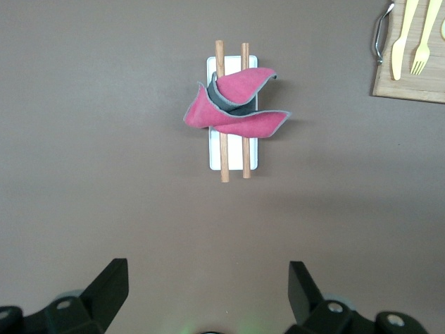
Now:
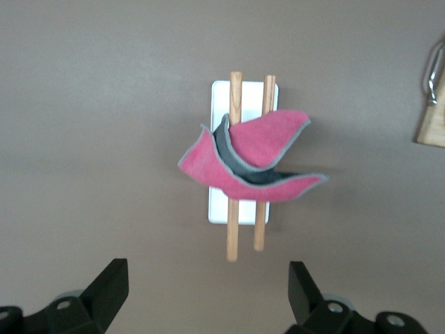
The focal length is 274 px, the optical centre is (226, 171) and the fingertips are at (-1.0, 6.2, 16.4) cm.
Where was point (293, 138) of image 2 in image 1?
[263, 84]
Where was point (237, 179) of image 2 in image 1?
[222, 112]
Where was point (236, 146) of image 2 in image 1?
[221, 91]
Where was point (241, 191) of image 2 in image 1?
[227, 123]
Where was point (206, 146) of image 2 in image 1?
[202, 97]
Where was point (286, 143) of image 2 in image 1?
[257, 87]
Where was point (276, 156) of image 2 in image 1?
[250, 95]
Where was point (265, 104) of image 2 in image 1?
[243, 64]
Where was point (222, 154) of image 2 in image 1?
[211, 97]
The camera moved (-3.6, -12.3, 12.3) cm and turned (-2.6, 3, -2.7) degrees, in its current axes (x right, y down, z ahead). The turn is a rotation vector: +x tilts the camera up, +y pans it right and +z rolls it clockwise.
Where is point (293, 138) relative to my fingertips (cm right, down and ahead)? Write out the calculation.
Same point in image 1: (263, 84)
Lens distortion: small
Corrected for the turn = (263, 84) rotated by (2.6, -3, 2.7) degrees = (253, 72)
Shift in y = 72 - 138 = -66 px
Pixels from centre = 72 - 171 = -99 px
Depth = (focal length * move down - pixels from centre * move ahead) / shift = (274 * (-12.3) - (-99) * 12.3) / (-66) = (-3370.2 - (-1217.7)) / (-66) = -2152.5 / (-66) = 32.6 cm
Right of the camera = (x - centre x) * depth / focal length = (293 - 226) * 32.6 / 274 = 8.0 cm
Down from the camera = (y - centre y) * depth / focal length = (138 - 171) * 32.6 / 274 = -3.9 cm
From the fingertips = (right, down, depth) - fingertips = (8.0, -3.9, 32.6) - (-1.0, 6.2, 16.4) = (9.0, -10.1, 16.2) cm
Is that point where the fingertips would close? no
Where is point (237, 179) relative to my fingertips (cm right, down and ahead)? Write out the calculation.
Same point in image 1: (222, 112)
Lens distortion: small
Corrected for the turn = (222, 112) rotated by (2.6, -3, 2.7) degrees = (211, 98)
Shift in y = 98 - 179 = -81 px
Pixels from centre = 98 - 171 = -73 px
Depth = (focal length * move down - pixels from centre * move ahead) / shift = (274 * (-12.3) - (-73) * 12.3) / (-81) = (-3370.2 - (-897.9)) / (-81) = -2472.3 / (-81) = 30.5 cm
Right of the camera = (x - centre x) * depth / focal length = (237 - 226) * 30.5 / 274 = 1.2 cm
Down from the camera = (y - centre y) * depth / focal length = (179 - 171) * 30.5 / 274 = 0.9 cm
From the fingertips = (right, down, depth) - fingertips = (1.2, 0.9, 30.5) - (-1.0, 6.2, 16.4) = (2.2, -5.3, 14.1) cm
Is that point where the fingertips would close? no
